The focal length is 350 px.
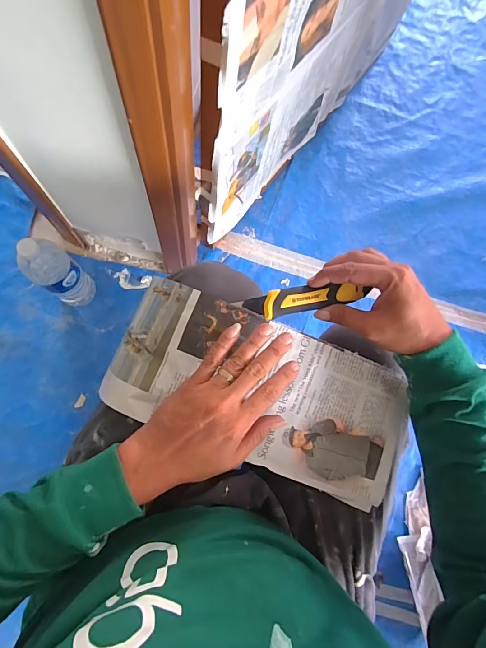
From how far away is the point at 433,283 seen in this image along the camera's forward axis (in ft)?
3.065

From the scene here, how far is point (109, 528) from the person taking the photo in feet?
1.023

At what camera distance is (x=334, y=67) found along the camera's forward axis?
0.708 m

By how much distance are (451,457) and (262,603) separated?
22.6 cm

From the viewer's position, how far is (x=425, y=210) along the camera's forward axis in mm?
973

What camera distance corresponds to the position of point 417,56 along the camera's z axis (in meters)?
1.060

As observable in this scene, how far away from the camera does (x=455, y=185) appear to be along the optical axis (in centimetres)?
100.2

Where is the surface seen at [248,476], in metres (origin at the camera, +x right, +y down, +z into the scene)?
(0.006, 0.183, 0.425)

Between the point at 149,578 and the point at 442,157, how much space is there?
1185 millimetres

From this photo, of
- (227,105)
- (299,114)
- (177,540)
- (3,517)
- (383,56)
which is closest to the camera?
(3,517)

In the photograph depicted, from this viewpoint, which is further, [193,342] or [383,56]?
[383,56]

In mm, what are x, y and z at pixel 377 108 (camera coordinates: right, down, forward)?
(378, -608, 1005)

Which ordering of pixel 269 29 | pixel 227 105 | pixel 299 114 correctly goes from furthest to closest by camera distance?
pixel 299 114
pixel 227 105
pixel 269 29

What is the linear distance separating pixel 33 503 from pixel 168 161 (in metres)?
0.385

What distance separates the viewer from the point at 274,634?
0.282 m

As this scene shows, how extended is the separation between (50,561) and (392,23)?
122.3cm

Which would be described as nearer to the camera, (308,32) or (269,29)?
(269,29)

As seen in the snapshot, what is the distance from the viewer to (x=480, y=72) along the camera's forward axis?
1097 millimetres

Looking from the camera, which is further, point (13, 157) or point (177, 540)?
point (13, 157)

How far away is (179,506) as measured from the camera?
1.307 ft

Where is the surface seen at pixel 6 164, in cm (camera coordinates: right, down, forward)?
(-36.3, -24.4, 54.4)

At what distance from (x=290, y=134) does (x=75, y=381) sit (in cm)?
71.4

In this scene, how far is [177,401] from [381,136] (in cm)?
100.1
